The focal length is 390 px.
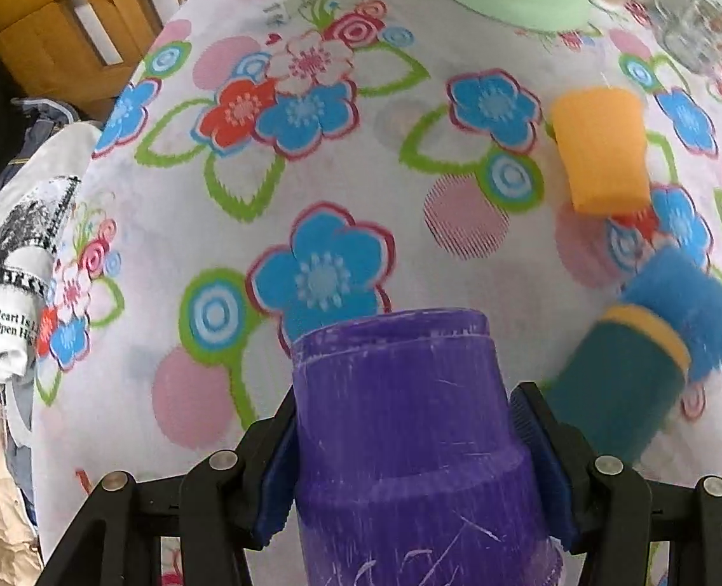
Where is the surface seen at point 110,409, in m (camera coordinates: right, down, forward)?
(-0.165, 0.075, 0.208)

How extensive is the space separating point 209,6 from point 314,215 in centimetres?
28.6

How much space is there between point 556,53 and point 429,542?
1.226 feet

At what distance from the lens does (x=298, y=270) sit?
0.226 m

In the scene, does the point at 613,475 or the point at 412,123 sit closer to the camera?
the point at 613,475

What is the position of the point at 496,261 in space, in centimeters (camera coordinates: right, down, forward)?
(8.1, -1.9, 22.3)

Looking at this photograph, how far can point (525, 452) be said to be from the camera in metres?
0.078

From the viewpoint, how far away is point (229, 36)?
0.283m

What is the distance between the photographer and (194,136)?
25.5 centimetres

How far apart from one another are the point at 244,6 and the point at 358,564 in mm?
423

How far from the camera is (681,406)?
193 mm

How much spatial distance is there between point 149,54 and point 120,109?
6.9 cm

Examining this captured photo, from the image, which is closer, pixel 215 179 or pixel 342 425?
pixel 342 425

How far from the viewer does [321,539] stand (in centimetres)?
7.2

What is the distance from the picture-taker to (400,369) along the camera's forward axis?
7.8 centimetres

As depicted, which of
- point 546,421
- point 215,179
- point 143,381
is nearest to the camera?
point 546,421

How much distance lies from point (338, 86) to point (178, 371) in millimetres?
223

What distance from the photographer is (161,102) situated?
0.266 metres

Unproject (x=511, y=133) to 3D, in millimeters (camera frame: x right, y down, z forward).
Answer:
(105, -115, 247)

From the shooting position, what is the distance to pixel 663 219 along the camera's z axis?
22.8cm

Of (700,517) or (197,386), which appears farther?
(197,386)

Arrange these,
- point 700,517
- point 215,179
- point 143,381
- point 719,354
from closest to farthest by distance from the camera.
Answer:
1. point 700,517
2. point 719,354
3. point 143,381
4. point 215,179

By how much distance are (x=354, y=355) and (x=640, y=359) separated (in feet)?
0.505
